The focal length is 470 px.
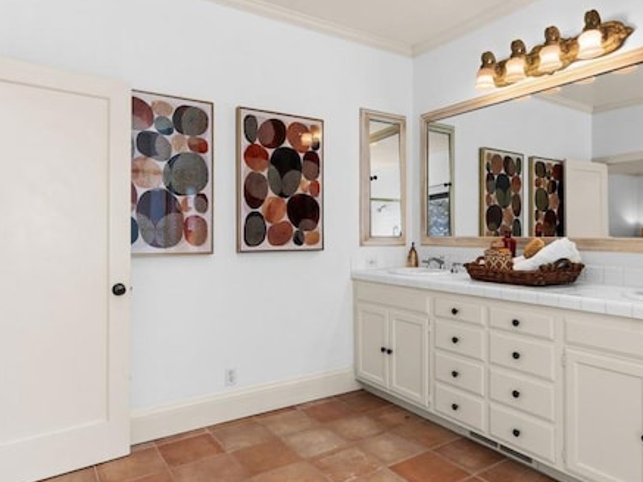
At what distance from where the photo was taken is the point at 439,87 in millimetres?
3526

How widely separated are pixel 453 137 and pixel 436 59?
65 centimetres

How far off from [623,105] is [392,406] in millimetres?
2311

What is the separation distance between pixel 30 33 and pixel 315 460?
264 centimetres

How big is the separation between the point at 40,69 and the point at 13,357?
1.38 metres

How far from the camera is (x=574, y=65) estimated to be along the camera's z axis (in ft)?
8.56

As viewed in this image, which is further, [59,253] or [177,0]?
[177,0]

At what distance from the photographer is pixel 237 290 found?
10.0 feet

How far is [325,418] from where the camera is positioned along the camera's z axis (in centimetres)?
303

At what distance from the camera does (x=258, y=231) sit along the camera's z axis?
3.08m

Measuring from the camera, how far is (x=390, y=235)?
12.0 feet

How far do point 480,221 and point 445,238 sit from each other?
1.12 feet

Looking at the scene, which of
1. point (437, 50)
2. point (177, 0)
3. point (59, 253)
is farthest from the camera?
point (437, 50)

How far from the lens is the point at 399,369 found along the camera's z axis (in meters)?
3.08

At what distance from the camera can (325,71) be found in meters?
3.39

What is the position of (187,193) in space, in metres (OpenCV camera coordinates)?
(-0.79, -0.28, 2.83)

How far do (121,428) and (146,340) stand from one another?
1.55 feet

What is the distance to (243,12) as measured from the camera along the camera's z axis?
10.0 feet

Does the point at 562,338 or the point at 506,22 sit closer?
the point at 562,338

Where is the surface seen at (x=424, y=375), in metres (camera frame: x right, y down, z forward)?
(0.64, 0.83, 2.88)

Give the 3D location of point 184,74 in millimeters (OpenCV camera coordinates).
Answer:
(-816, -1005, 2867)

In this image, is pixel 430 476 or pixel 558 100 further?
pixel 558 100

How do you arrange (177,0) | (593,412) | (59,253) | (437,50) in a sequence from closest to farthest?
(593,412), (59,253), (177,0), (437,50)
